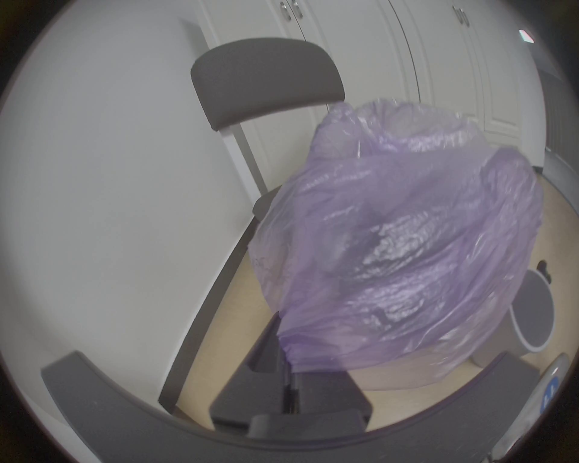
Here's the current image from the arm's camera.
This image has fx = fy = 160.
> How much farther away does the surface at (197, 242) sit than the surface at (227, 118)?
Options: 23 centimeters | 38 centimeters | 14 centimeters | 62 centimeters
38 centimeters
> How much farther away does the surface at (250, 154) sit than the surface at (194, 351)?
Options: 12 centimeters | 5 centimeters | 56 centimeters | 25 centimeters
25 centimeters
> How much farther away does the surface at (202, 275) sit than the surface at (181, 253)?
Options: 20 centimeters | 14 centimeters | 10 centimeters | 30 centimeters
10 centimeters
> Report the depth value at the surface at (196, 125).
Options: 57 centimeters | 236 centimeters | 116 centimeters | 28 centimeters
57 centimeters
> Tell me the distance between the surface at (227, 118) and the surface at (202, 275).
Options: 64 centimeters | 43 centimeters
64 centimeters
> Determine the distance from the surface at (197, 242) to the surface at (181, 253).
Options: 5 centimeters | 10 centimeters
10 centimeters
